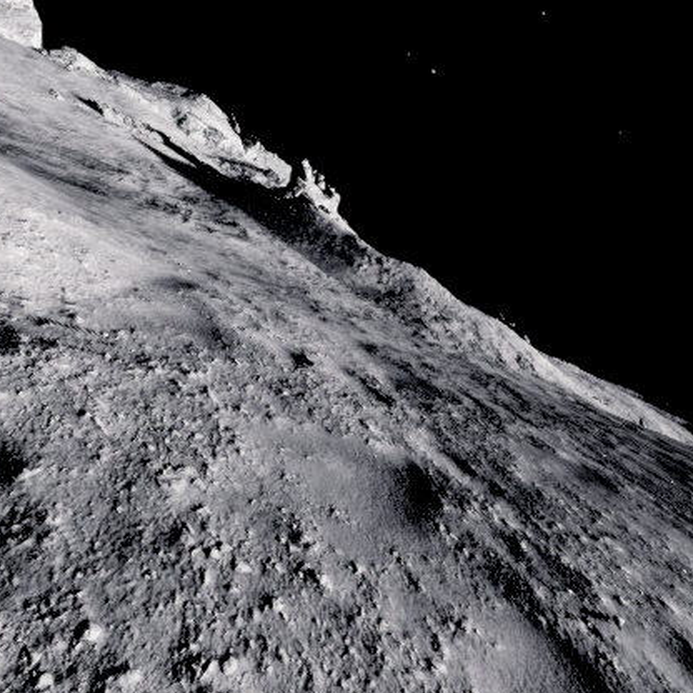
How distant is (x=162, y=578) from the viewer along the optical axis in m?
2.20

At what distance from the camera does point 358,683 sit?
2.22 metres

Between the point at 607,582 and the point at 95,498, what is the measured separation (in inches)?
143

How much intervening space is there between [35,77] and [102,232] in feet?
111

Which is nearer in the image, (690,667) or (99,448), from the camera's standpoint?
(99,448)

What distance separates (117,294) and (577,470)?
5.90 meters

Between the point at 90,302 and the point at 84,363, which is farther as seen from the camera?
the point at 90,302

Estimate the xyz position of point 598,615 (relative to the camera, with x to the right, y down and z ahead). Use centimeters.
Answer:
(154, 164, 368)

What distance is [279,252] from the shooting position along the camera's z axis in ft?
77.0

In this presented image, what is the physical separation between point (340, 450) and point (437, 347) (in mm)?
13507

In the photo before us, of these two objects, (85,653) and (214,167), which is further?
(214,167)

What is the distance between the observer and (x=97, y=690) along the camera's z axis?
1.69 metres

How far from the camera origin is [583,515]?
5507 millimetres

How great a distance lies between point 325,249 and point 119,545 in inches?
1048

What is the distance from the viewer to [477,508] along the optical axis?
4426 millimetres

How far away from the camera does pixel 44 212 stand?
5.72 metres

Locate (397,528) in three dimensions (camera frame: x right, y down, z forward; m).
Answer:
(0.29, 1.10, 3.46)

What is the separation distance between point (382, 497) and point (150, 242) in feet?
24.3

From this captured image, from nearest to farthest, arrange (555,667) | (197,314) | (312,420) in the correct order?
(555,667)
(312,420)
(197,314)

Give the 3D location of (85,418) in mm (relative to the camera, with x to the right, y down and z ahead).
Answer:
(-1481, 402, 2947)

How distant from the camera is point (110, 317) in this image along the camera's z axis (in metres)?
4.53

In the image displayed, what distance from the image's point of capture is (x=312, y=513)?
3.16 meters

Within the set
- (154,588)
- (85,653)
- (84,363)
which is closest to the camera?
(85,653)
